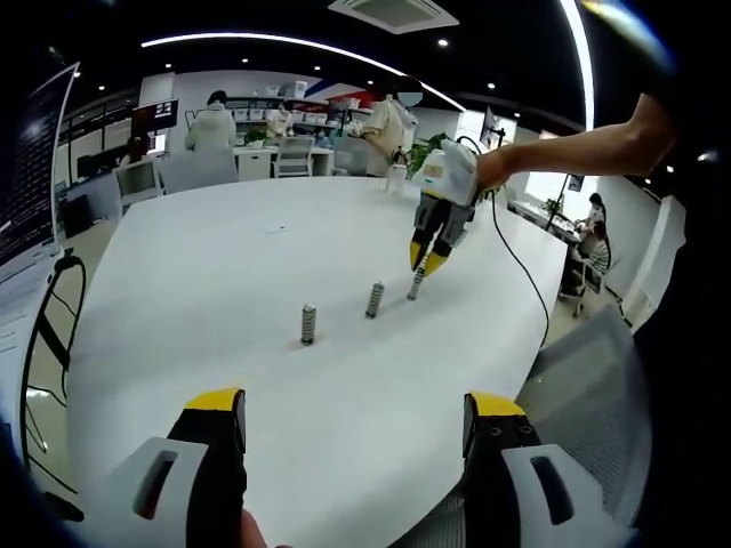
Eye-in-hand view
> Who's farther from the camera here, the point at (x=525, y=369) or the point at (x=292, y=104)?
The point at (x=292, y=104).
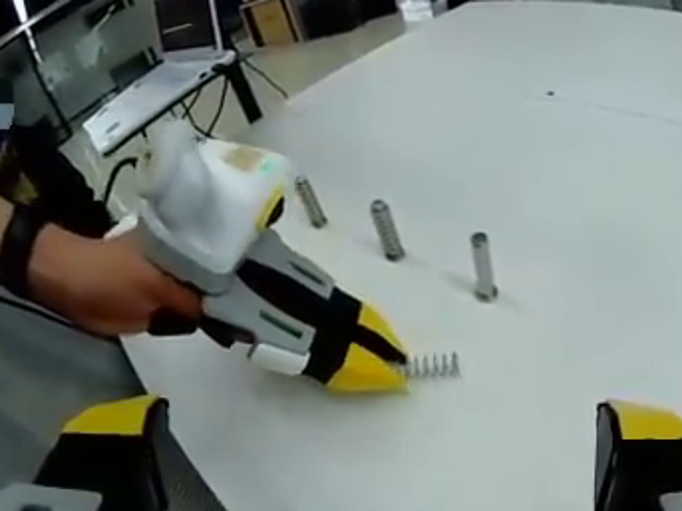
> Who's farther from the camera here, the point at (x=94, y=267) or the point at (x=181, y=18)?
The point at (x=181, y=18).
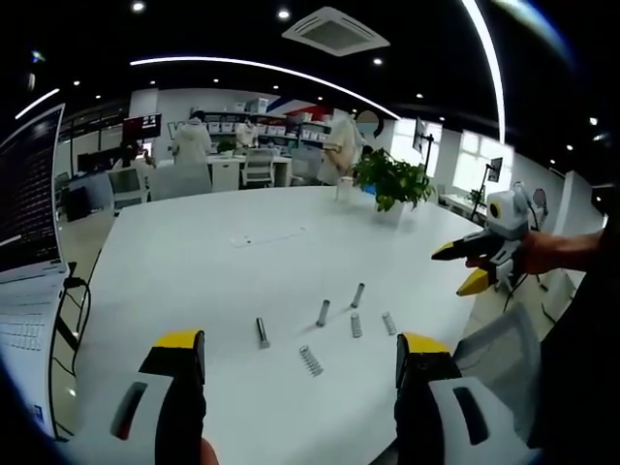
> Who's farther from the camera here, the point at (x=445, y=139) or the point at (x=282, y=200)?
The point at (x=445, y=139).
